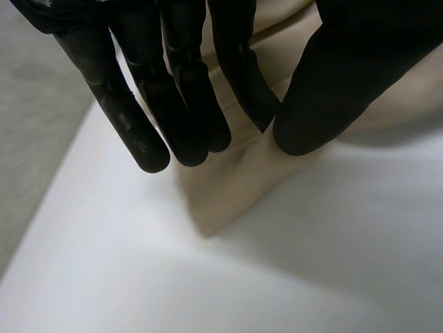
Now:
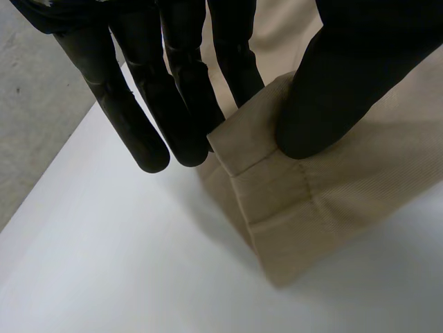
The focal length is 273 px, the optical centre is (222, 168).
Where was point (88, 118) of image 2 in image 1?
[38, 219]
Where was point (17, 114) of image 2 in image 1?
out of view
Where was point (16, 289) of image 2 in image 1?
out of view
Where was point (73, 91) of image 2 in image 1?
[16, 194]
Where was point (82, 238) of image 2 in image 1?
out of view
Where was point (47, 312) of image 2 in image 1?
out of view
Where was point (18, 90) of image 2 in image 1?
out of view
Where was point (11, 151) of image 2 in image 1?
out of view
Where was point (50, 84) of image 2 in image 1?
out of view
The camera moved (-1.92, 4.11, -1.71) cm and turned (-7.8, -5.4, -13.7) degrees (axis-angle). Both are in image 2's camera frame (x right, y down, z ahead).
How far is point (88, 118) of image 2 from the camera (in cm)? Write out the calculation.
Match in image 1: (38, 219)
Lens distortion: small
Without the rotation = (38, 219) rotated by (7.8, 5.4, 13.7) degrees = (72, 141)
Disparity in y = 141 − 118 = 23 px
Pixels from centre = 141 − 168 = -27 px
Depth = (focal length × move down − pixels from centre × move ahead) ÷ disparity = (273 × 4.11 − (-27) × (-1.71)) ÷ 23 = (1122.03 − 46.17) ÷ 23 = 1075.86 ÷ 23 = 46.8 cm
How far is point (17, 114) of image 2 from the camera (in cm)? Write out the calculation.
Match in image 1: out of view, so can't triangulate
Estimated depth ≈ 42.8 cm
